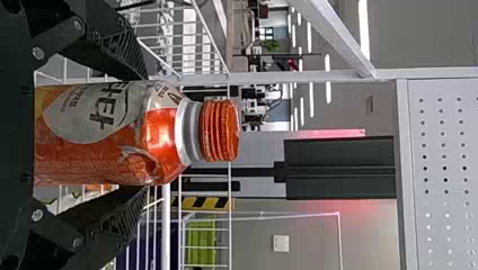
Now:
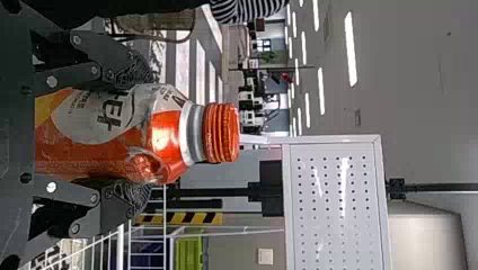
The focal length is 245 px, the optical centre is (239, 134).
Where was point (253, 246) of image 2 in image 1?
[268, 233]
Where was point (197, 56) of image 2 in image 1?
[203, 38]
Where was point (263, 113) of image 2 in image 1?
[265, 102]
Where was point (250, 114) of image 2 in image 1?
[253, 102]
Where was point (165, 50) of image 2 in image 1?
[172, 27]
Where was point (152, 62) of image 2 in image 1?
[159, 38]
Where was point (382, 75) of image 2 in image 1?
[400, 59]
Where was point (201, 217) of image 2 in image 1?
[213, 202]
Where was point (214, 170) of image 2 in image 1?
hidden
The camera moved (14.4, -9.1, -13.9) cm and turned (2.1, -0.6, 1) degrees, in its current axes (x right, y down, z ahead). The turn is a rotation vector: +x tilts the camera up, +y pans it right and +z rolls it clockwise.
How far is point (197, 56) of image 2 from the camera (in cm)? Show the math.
In image 1: (203, 38)
Lens distortion: small
Without the rotation = (203, 38) rotated by (-2.1, 0.6, -1) degrees = (205, 49)
Shift in x = 205 − 197 = 8 px, too small to triangulate
Depth ≈ 443.2 cm
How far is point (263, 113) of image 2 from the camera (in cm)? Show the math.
In image 1: (265, 102)
Lens distortion: small
Without the rotation = (265, 102) rotated by (-2.1, 0.6, -1) degrees = (267, 111)
Shift in x = 267 − 263 = 4 px, too small to triangulate
Depth ≈ 832.2 cm
